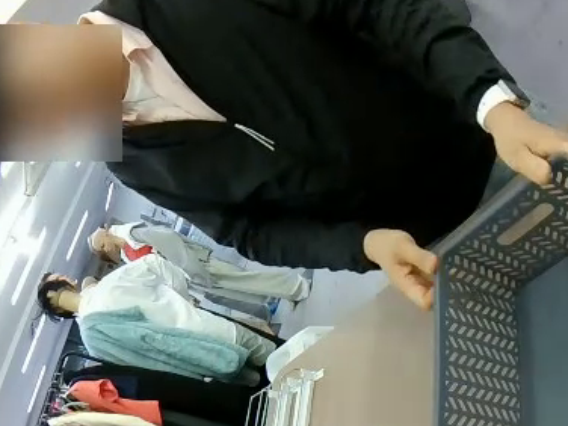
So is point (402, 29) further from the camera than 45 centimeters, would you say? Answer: yes
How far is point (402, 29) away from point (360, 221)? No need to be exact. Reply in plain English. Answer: The distance is about 31 centimeters.
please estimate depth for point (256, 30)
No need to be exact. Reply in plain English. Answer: 72 centimeters.
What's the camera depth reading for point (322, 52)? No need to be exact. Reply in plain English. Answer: The camera is 75 centimeters from point (322, 52).
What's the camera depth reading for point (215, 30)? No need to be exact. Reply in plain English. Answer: Somewhere near 72 centimeters.
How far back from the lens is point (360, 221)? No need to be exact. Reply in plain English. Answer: 87 centimeters.
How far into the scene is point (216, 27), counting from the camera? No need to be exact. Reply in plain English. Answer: Somewhere near 72 centimeters.
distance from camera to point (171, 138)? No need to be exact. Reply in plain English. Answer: Its depth is about 77 centimeters.
